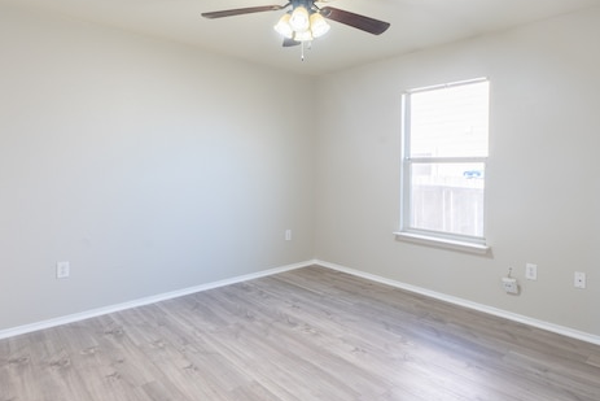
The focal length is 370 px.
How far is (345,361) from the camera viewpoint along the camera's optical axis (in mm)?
2468

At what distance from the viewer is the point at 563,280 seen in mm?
2798

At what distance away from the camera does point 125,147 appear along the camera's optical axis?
3.23 m

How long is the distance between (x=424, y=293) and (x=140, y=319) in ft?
8.50

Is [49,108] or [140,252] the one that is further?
[140,252]

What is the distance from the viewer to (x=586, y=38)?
99.9 inches

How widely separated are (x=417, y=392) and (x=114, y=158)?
2883 mm

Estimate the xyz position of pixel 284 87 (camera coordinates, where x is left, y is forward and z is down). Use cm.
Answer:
(18, 434, -137)

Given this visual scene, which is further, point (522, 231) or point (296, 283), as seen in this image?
point (296, 283)

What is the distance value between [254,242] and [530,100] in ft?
9.92

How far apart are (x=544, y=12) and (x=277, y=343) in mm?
3132

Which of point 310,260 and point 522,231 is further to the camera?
point 310,260

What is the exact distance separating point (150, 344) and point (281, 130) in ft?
8.64

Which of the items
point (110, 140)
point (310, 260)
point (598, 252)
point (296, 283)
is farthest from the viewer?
point (310, 260)

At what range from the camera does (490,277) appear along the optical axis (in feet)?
10.5

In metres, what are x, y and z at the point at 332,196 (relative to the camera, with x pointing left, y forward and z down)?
(-0.41, 4.60, -0.06)

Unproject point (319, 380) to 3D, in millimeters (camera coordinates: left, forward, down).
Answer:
(-119, 2251, 1058)

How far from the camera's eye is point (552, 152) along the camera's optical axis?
278cm

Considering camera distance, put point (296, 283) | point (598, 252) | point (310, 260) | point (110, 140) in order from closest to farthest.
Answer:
point (598, 252), point (110, 140), point (296, 283), point (310, 260)

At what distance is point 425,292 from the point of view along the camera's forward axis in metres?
3.66

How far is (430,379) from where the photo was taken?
88.5 inches

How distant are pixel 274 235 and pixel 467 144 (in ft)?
7.70

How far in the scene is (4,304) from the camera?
2.79 meters
